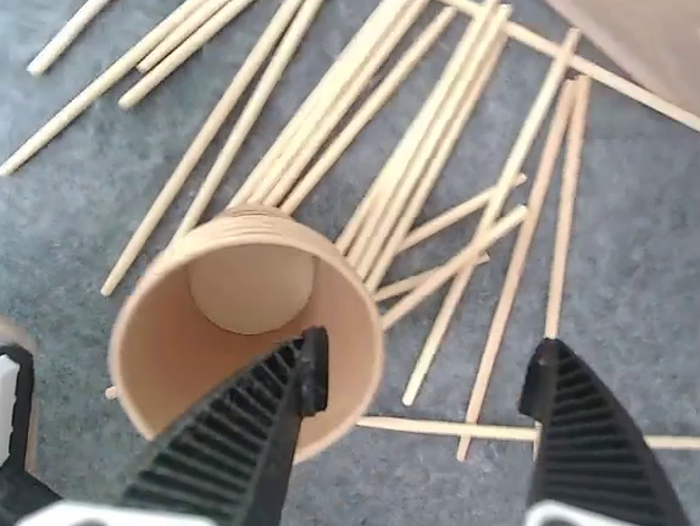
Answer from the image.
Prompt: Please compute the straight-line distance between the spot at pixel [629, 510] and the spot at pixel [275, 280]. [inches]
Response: Roughly 7.8 in in a straight line.

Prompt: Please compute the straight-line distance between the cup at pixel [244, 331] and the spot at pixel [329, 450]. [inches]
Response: Roughly 3.0 in in a straight line.

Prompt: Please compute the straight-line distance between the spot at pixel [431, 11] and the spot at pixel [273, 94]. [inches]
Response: Roughly 3.2 in in a straight line.

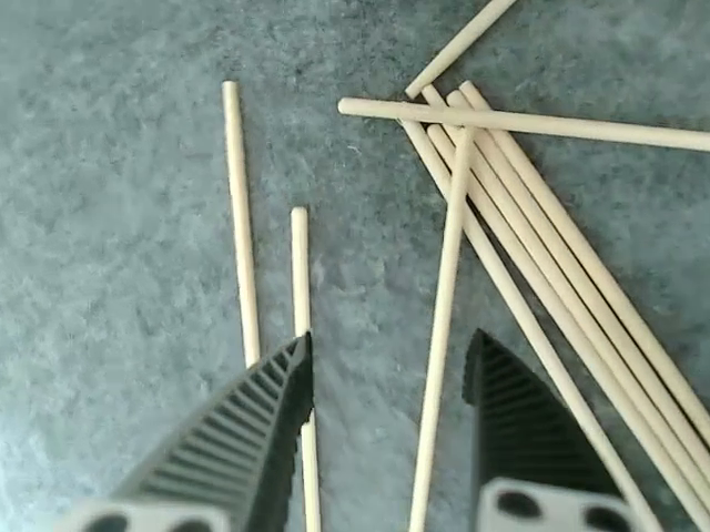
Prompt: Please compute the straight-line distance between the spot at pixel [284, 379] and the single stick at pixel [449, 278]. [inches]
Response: Roughly 3.5 in in a straight line.

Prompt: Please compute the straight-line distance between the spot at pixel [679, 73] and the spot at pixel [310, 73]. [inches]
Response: Roughly 4.9 in in a straight line.

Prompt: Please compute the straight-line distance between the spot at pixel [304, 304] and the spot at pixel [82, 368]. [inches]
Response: Roughly 4.0 in in a straight line.

